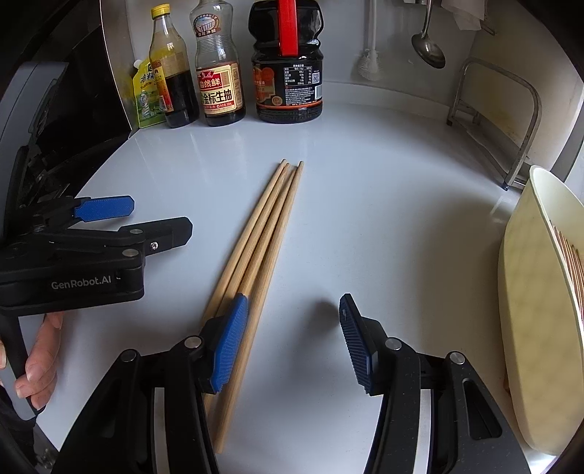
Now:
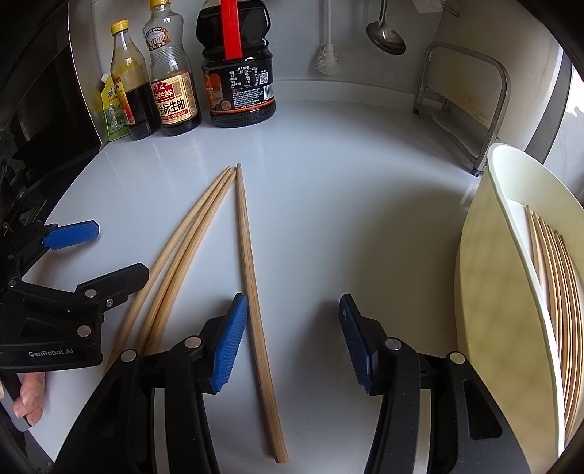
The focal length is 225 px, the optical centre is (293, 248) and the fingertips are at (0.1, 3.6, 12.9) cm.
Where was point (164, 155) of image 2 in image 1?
[202, 146]
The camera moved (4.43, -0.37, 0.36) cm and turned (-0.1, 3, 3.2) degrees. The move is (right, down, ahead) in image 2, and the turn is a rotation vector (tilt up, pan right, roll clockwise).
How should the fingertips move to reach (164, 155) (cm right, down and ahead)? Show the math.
Match in image 1: (202, 146)
Lens distortion: too large to triangulate
Depth by eye ≈ 24.9 cm
Right of the camera ≈ -17.5 cm
Down from the camera ≈ -12.6 cm
Offset = (right, down, depth) - fingertips = (-17.5, -12.6, 24.9) - (0.1, 3.6, 12.9) = (-17.6, -16.2, 12.0) cm
Between the fingers? no
